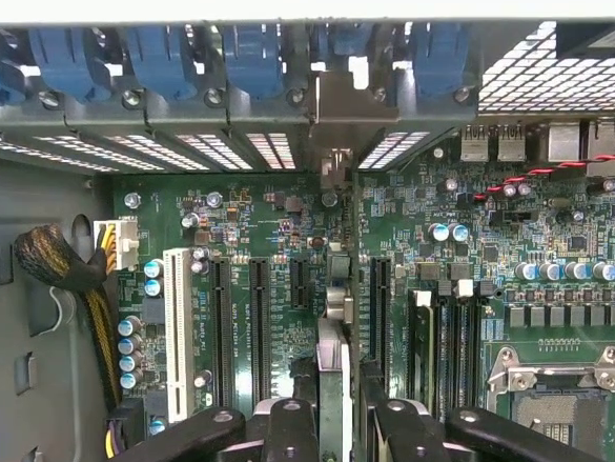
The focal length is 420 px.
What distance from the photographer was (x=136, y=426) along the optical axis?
20.6 cm

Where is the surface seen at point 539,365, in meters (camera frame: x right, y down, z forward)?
(0.123, 0.071, 0.213)

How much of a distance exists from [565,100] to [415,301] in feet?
0.34

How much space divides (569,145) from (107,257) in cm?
21.1

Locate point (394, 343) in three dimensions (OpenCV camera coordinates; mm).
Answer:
(46, 59, 214)

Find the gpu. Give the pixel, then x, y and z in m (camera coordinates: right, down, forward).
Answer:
[335,398], at (0.009, 0.053, 0.130)

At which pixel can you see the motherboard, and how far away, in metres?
[484, 260], 0.212 metres

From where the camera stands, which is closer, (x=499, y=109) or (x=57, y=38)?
(x=57, y=38)

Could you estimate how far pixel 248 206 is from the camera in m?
0.21

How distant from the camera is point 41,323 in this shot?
16.7 centimetres

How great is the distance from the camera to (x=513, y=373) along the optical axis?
8.27 inches

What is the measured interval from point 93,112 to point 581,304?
0.23 meters

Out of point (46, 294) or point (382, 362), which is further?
point (382, 362)

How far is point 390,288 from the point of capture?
0.676ft

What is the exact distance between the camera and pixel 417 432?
89mm

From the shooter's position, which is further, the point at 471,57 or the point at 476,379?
the point at 476,379

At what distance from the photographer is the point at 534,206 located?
0.21 meters

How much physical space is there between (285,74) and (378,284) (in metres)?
0.13

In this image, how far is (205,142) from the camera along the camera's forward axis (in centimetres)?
13.2
